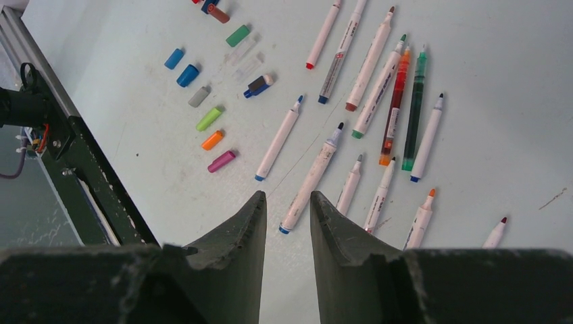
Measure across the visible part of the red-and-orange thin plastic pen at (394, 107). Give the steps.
Real size: about 11.9 cm
Opposite edges: (384, 165), (406, 47)
Apparent size = sqrt((406 - 384)^2 + (165 - 47)^2) = 120 px
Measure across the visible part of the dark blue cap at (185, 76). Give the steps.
Real size: about 3.3 cm
Opposite edges: (179, 84), (195, 67)
Apparent size = sqrt((195 - 179)^2 + (84 - 67)^2) = 23 px
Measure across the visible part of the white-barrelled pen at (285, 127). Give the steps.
Real size: about 11.2 cm
Opposite edges: (258, 180), (302, 95)
Apparent size = sqrt((302 - 258)^2 + (180 - 95)^2) = 96 px
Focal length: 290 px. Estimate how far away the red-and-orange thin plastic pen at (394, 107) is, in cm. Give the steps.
Depth = focal length * real size / apparent size = 290 * 11.9 / 120 = 28.8 cm
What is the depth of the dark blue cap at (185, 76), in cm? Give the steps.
Depth = focal length * real size / apparent size = 290 * 3.3 / 23 = 41.6 cm
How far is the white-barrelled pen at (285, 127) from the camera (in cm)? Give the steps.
Depth = focal length * real size / apparent size = 290 * 11.2 / 96 = 33.8 cm
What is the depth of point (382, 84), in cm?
29.0
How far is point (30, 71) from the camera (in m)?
0.569
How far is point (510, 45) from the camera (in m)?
0.254
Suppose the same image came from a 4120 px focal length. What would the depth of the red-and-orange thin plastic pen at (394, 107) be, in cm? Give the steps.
Depth = focal length * real size / apparent size = 4120 * 11.9 / 120 = 408.6 cm
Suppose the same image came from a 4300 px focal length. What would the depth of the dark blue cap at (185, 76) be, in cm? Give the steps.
Depth = focal length * real size / apparent size = 4300 * 3.3 / 23 = 617.0 cm
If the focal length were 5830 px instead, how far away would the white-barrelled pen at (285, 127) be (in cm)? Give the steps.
Depth = focal length * real size / apparent size = 5830 * 11.2 / 96 = 680.2 cm
